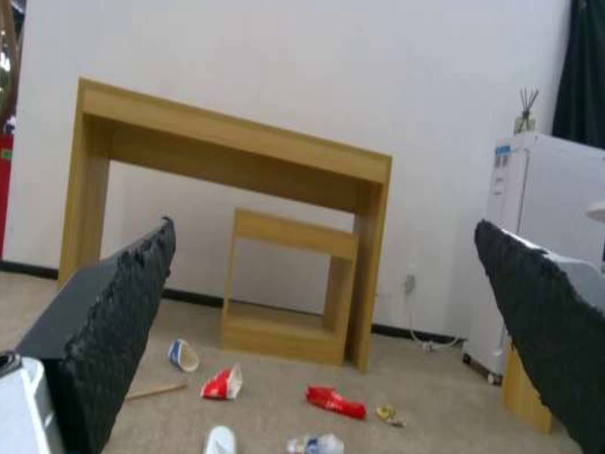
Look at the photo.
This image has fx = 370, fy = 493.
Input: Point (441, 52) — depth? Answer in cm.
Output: 237
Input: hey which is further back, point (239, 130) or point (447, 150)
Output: point (447, 150)
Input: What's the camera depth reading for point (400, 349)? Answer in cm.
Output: 214
